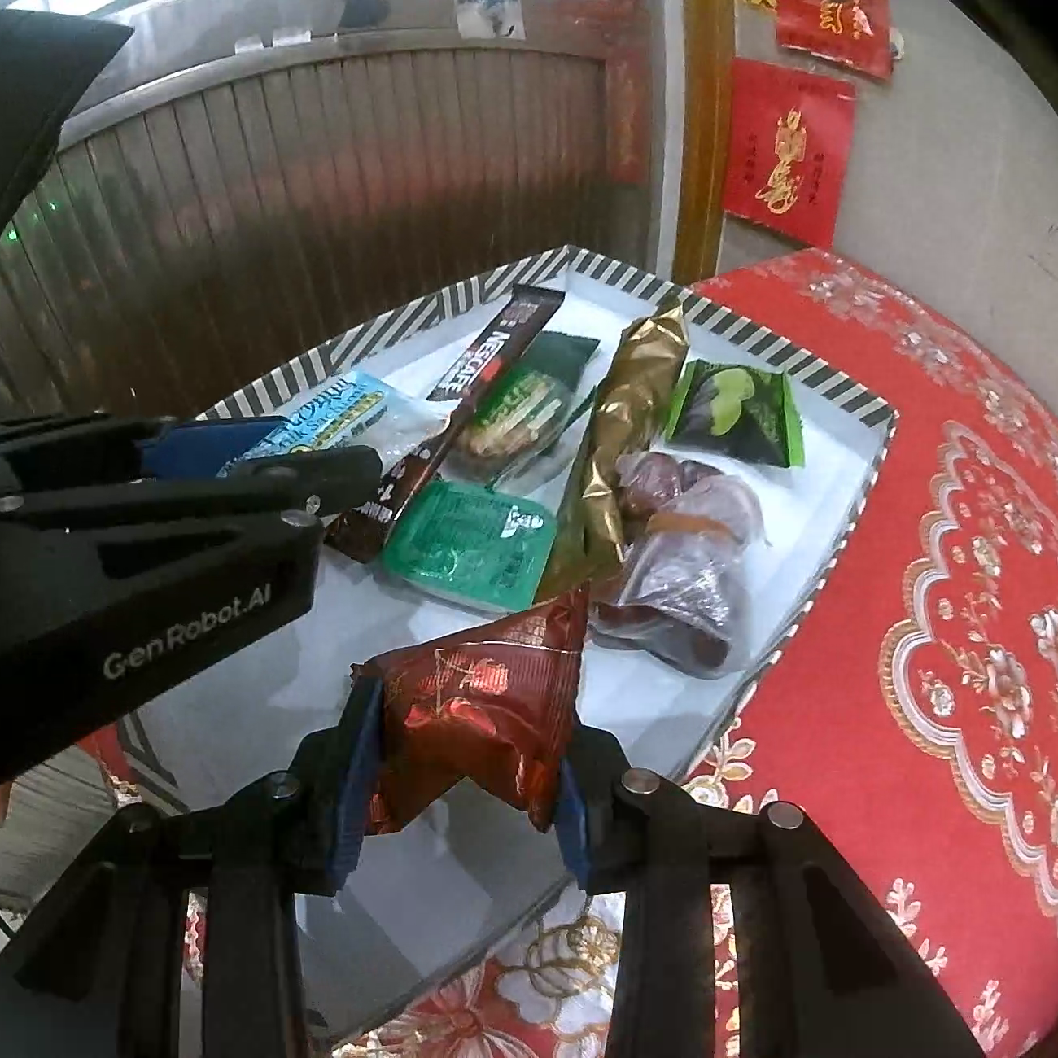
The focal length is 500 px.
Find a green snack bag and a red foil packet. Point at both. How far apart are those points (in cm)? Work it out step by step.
Green snack bag: at (471, 545), depth ≈ 16.5 cm
Red foil packet: at (480, 703), depth ≈ 9.4 cm
Gap across the image ≈ 3.2 cm
Depth gap = 16.5 − 9.4 = 7.1 cm
Distance = √(gap across the image² + depth gap²) = √(3.2² + 7.1²) = 7.8 cm
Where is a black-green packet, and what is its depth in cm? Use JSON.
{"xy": [728, 409], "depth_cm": 18.6}
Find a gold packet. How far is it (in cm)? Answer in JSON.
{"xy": [629, 413], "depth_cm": 17.6}
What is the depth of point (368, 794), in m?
0.088
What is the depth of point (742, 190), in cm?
46.3
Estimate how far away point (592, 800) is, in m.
0.073
